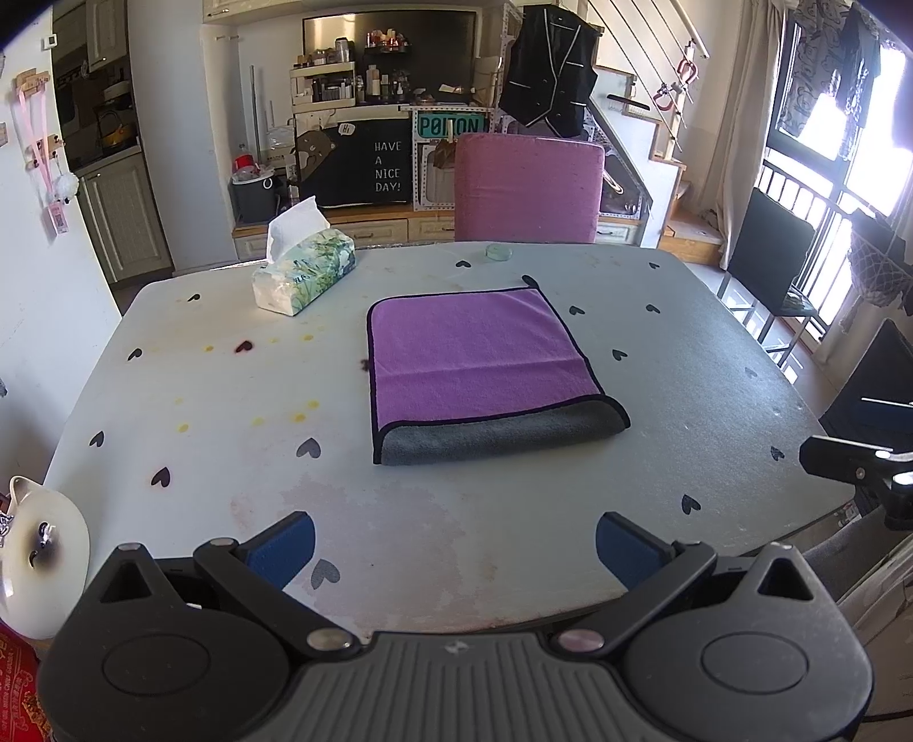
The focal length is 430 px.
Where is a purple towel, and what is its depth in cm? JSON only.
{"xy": [474, 354], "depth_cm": 56.6}
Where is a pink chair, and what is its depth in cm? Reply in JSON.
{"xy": [528, 189], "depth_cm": 182.8}
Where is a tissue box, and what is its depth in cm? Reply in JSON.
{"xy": [306, 274], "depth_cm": 59.8}
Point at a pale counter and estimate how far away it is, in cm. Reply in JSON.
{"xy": [229, 411], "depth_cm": 48.6}
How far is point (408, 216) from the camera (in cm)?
209.5
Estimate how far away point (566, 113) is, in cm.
167.7
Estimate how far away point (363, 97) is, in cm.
167.3
